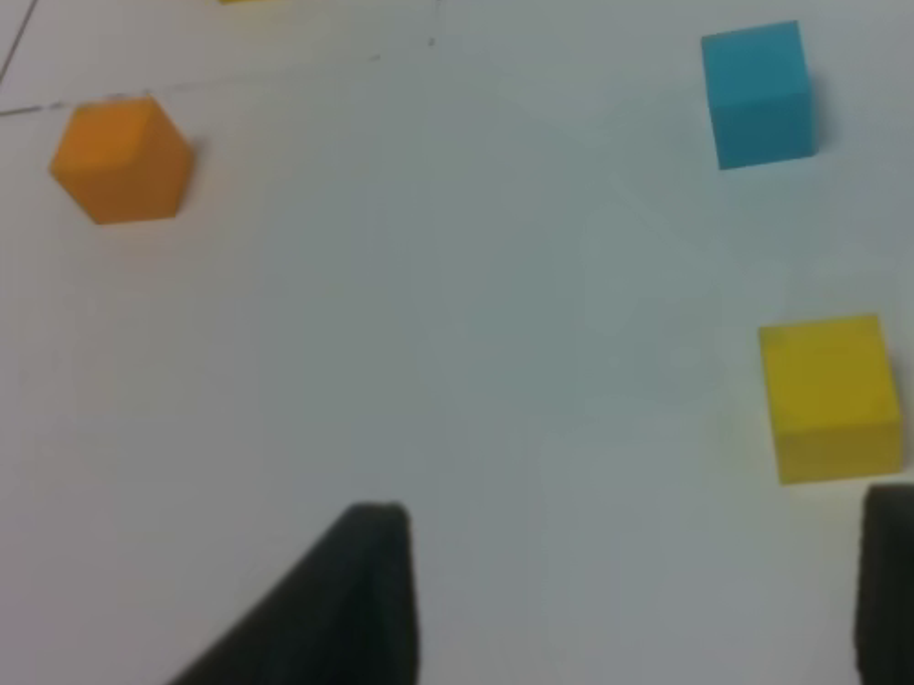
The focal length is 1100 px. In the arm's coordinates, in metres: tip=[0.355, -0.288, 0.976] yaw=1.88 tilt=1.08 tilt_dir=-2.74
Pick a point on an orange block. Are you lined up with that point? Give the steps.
Orange block: at (123, 159)
Spot straight below the gripper: below the image
Error right in the image ≈ -0.235 m
Error up in the image ≈ 0.289 m
Image right, in the arm's axes = (cos(yaw), sin(yaw)) = (cos(1.88), sin(1.88)) = (-0.304, 0.953)
Image up, in the arm's axes = (-sin(yaw), cos(yaw)) = (-0.953, -0.304)
Move = error right × image right + error up × image up = -0.235 × (-0.304, 0.953) + 0.289 × (-0.953, -0.304) = (-0.204, -0.312) m
New position = tip + move = (0.355, -0.288) + (-0.204, -0.312) = (0.151, -0.600) m
Length of the move = √((-0.204)² + (-0.312)²) = 0.373 m
Lined up (within 0.02 m)? 0.373 ≥ 0.02, so no
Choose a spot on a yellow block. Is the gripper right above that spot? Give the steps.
Yellow block: at (827, 368)
Spot straight below the gripper: below the image
Error right in the image ≈ 0.043 m
Error up in the image ≈ 0.151 m
Image right, in the arm's axes = (cos(yaw), sin(yaw)) = (cos(1.88), sin(1.88)) = (-0.304, 0.953)
Image up, in the arm's axes = (-sin(yaw), cos(yaw)) = (-0.953, -0.304)
Move = error right × image right + error up × image up = 0.043 × (-0.304, 0.953) + 0.151 × (-0.953, -0.304) = (-0.157, -0.005) m
New position = tip + move = (0.355, -0.288) + (-0.157, -0.005) = (0.198, -0.293) m
Length of the move = √((-0.157)² + (-0.005)²) = 0.157 m
Lined up (within 0.02 m)? 0.157 ≥ 0.02, so no
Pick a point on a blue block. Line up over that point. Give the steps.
Blue block: at (757, 72)
Spot straight below the gripper: below the image
Error right in the image ≈ 0.036 m
Error up in the image ≈ 0.286 m
Image right, in the arm's axes = (cos(yaw), sin(yaw)) = (cos(1.88), sin(1.88)) = (-0.304, 0.953)
Image up, in the arm's axes = (-sin(yaw), cos(yaw)) = (-0.953, -0.304)
Move = error right × image right + error up × image up = 0.036 × (-0.304, 0.953) + 0.286 × (-0.953, -0.304) = (-0.284, -0.053) m
New position = tip + move = (0.355, -0.288) + (-0.284, -0.053) = (0.071, -0.341) m
Length of the move = √((-0.284)² + (-0.053)²) = 0.289 m
Lined up to begin with (within 0.02 m)? 0.289 ≥ 0.02, so no
